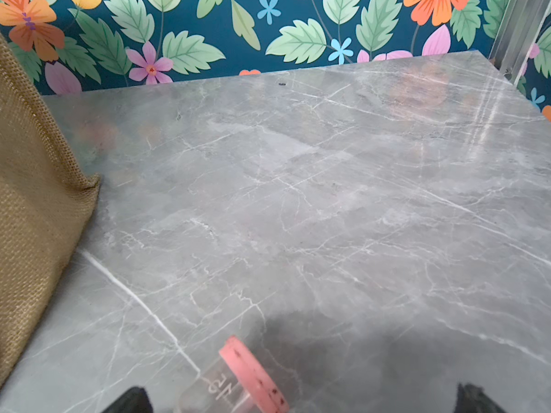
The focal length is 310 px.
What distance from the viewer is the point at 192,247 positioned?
23.6cm

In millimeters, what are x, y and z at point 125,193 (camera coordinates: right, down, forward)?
(-134, -10, 284)

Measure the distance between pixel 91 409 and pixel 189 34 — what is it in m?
0.38

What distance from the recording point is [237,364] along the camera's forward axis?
0.14 meters

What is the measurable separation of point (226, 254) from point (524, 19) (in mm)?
427

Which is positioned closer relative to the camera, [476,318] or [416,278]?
[476,318]

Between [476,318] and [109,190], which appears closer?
[476,318]

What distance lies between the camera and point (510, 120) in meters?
0.31

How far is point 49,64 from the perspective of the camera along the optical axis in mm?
421

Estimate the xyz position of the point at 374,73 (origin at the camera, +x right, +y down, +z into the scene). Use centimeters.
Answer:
(12.8, -15.7, 40.3)

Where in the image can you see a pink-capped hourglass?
(234, 403)

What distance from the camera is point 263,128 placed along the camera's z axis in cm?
33.9

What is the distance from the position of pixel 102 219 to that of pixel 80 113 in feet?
0.67

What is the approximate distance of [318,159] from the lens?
292mm

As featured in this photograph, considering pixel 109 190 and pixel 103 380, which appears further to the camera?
pixel 109 190

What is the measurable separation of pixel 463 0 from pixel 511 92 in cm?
12.4

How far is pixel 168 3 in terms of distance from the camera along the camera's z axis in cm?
38.1

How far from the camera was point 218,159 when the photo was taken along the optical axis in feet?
1.01
